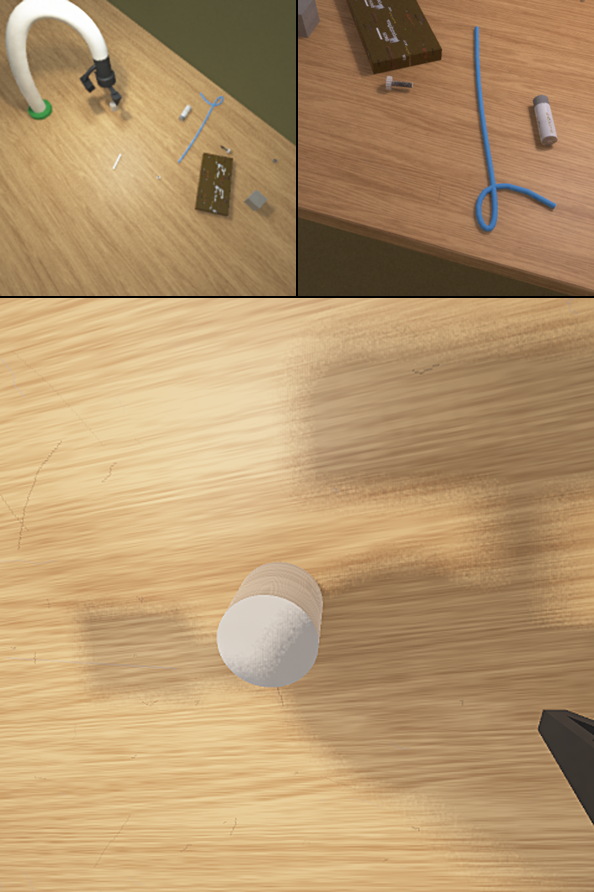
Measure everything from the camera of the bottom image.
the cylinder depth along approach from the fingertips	43 millimeters.
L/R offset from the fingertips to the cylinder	Right 3 millimeters.
